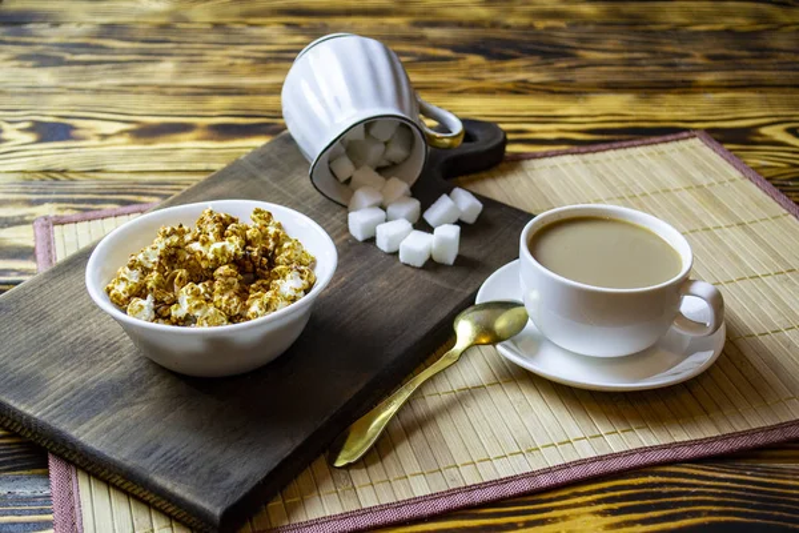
Q1. How wide is the pile of sugar cubes, for grasping purposes in meters?
A1. 0.078

Q2. Looking at the white bowl at (212, 339), how wide is it in meters?
A2. 0.124

Q3. What's the depth to the gold teaspoon in meters?
A3. 0.821

Q4. What gripper opening do I need for the white ceramic mug at (610, 307) in meters?
A4. 0.112

Q5. What length does the white saucer have in meters?
A5. 0.137

Q6. what is distance of the white bowl at (212, 339) to the camera
Use meters.
A6. 0.760

